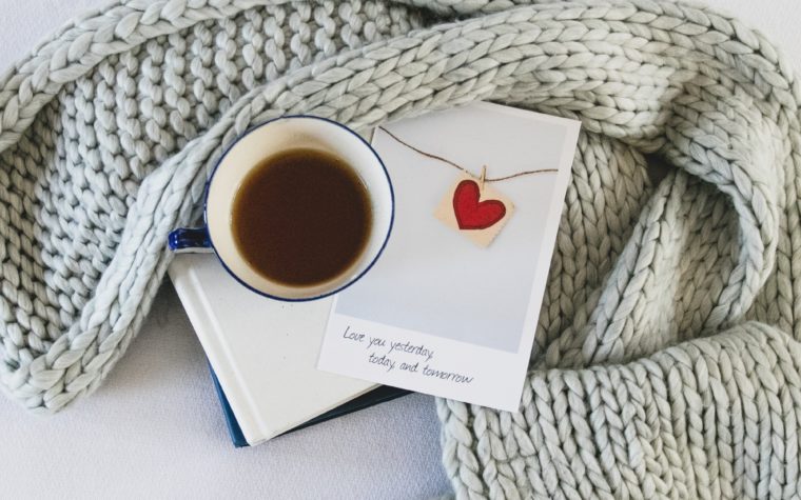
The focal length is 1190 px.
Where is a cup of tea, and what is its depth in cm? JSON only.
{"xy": [295, 210], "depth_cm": 58.0}
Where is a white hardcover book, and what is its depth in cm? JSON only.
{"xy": [259, 348], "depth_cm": 60.4}
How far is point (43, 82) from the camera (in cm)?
59.8
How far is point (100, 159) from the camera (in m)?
0.601
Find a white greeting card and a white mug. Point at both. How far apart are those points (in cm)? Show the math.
White greeting card: pixel (448, 274), depth ≈ 61.9 cm
White mug: pixel (268, 148), depth ≈ 57.7 cm
Difference in the image plane ≈ 10.9 cm
Depth difference = 61.9 - 57.7 = 4.2 cm
Distance = sqrt(difference in the image plane^2 + depth difference^2) = sqrt(10.9^2 + 4.2^2) = 11.7 cm
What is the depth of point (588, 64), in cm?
60.7
